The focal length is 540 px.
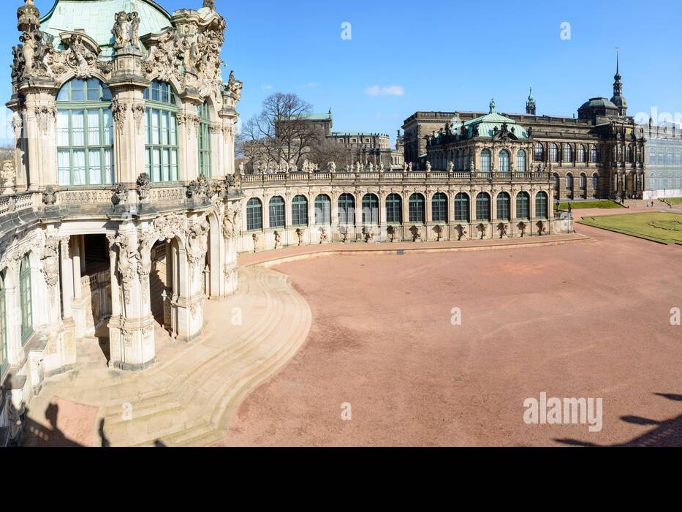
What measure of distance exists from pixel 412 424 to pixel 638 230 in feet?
215

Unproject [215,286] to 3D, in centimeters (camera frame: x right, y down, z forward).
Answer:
(-797, 193, 3428)

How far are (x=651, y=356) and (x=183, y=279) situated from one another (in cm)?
2333

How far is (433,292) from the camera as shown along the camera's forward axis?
40202 mm

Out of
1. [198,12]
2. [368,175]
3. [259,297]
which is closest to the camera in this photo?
[198,12]

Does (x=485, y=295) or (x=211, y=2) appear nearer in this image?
(x=211, y=2)

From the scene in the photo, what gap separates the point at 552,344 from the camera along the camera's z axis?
2834 centimetres

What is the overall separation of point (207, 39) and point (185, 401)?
18176 millimetres

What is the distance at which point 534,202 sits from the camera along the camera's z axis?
69.1 meters

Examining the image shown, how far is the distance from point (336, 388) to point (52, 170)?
1491 centimetres

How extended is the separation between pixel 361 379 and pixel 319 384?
1.89 metres

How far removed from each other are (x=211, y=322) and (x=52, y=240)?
971 cm

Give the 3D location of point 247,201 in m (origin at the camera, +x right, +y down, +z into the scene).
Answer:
(-9.70, -5.64, 55.99)

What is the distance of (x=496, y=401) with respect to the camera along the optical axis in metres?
21.5

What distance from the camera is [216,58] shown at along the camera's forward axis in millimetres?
29694

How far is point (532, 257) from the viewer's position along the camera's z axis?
55.6 metres

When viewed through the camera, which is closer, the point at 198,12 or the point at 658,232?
the point at 198,12

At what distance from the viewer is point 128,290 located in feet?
72.4

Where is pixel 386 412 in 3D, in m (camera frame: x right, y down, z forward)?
(1.74, 6.00, 20.56)

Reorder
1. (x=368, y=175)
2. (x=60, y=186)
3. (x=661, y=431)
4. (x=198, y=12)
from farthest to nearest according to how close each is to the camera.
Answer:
(x=368, y=175), (x=198, y=12), (x=60, y=186), (x=661, y=431)

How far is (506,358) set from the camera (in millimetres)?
26405

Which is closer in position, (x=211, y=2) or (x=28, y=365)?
(x=28, y=365)

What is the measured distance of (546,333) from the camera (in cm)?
3022
